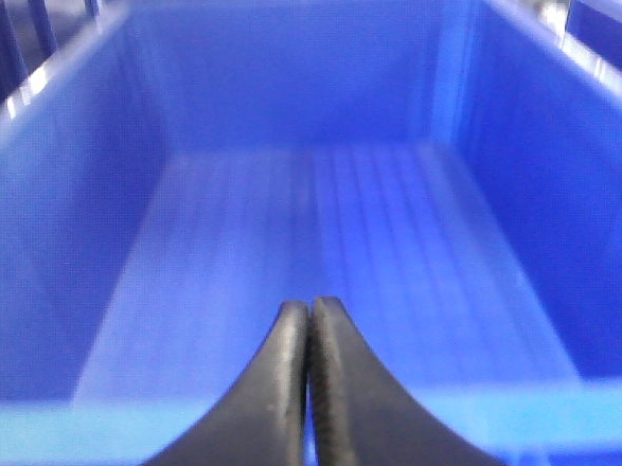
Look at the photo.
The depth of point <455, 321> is 356 mm.
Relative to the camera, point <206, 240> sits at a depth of 430 mm.
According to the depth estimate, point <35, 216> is 287 mm from the camera.
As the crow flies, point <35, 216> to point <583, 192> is 307 mm.
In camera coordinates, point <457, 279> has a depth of 388 mm.
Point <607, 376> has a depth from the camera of 289 mm.
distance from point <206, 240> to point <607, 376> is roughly 292 mm
